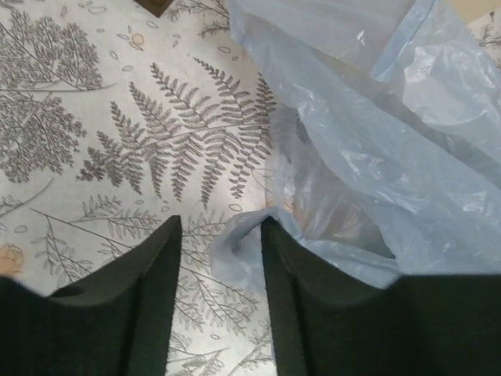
Test item: indicate whether the bags seen at column 396, row 134 is located left or right of the gripper. Reply in plain English.
To bring the tool in line with the bags seen at column 396, row 134, nudge it right.
remaining TCP advance to the bags seen at column 396, row 134? Reply in plain English.
The approach depth from the fingertips to the bags seen at column 396, row 134 is about 4.6 cm.
